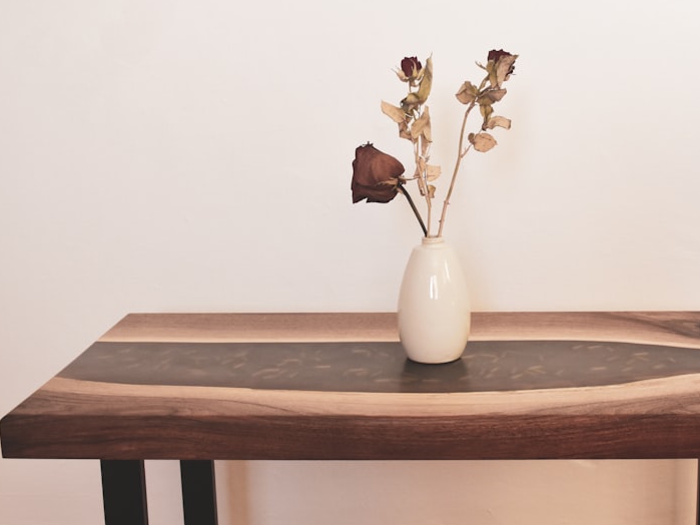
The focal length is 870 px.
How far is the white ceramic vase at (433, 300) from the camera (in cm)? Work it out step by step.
Edge pixels: (434, 237), (433, 364)
True size ≈ 18.7 cm
Size in the image = sqrt((434 - 433)^2 + (364 - 237)^2) = 127 px
Depth = focal length * true size / size in the image = 870 * 18.7 / 127 = 128.1 cm
